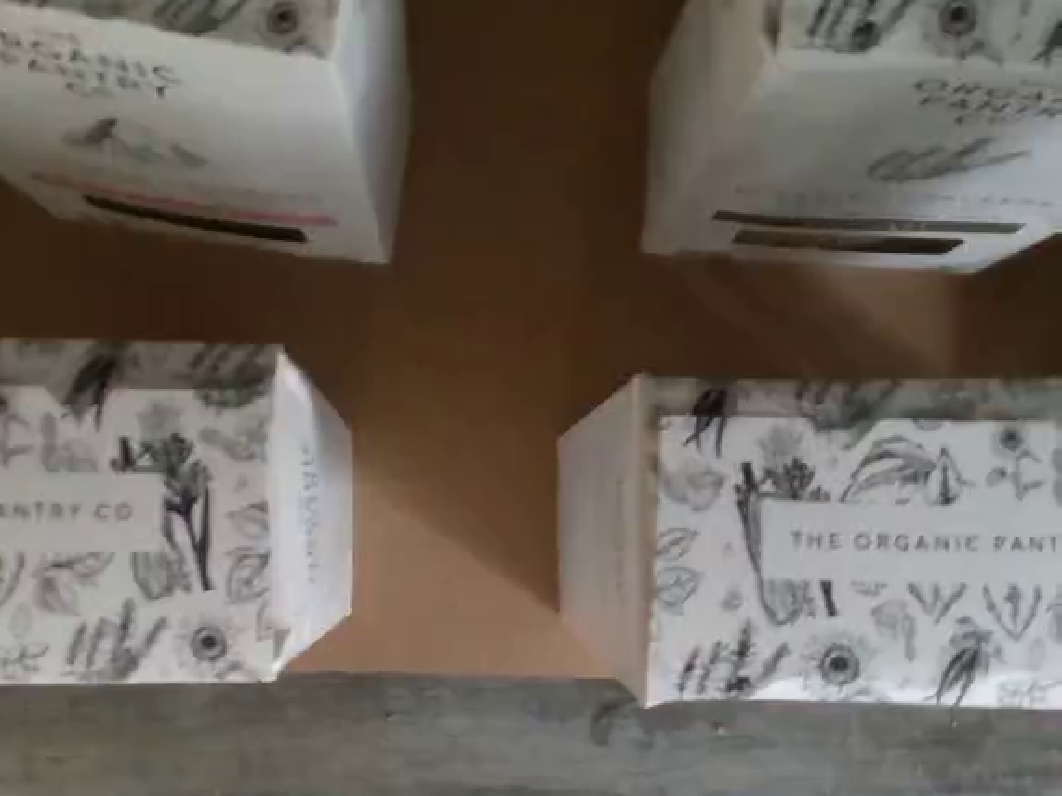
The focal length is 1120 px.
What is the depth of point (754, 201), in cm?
33.3
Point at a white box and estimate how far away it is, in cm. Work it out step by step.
Pixel: (101, 512)
Edge pixels: (112, 344), (112, 683)
Size in pixels = 683 - 344 = 339 px
Real size ≈ 6.3 cm
Distance = focal length × real size / size in pixels = 1120 × 6.3 / 339 = 20.8 cm
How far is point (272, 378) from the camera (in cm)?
21.1
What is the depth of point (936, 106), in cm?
25.9
